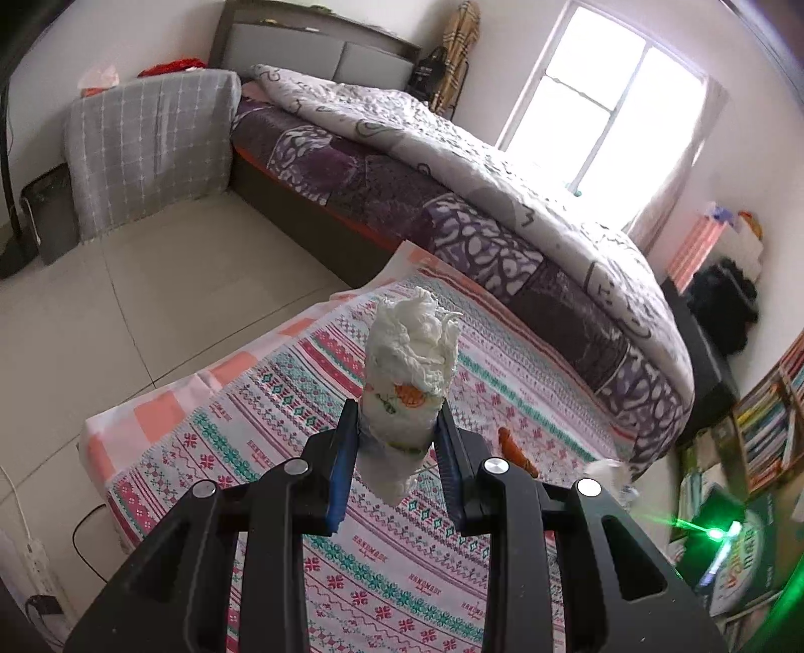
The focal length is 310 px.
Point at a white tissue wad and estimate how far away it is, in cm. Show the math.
Location: (411, 345)
Edges: (362, 391), (443, 400)
Span in pixels = √((443 − 362)² + (400 − 391)²) = 81 px
Actual span ≈ 2.9 cm
Distance = focal length × actual span ÷ span in pixels = 310 × 2.9 ÷ 81 = 11.1 cm
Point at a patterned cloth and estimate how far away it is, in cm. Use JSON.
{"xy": [397, 581], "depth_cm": 22.9}
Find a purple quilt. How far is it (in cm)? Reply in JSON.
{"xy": [367, 187], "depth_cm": 67.6}
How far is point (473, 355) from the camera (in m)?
0.454
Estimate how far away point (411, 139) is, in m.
0.713
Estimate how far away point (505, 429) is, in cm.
37.3
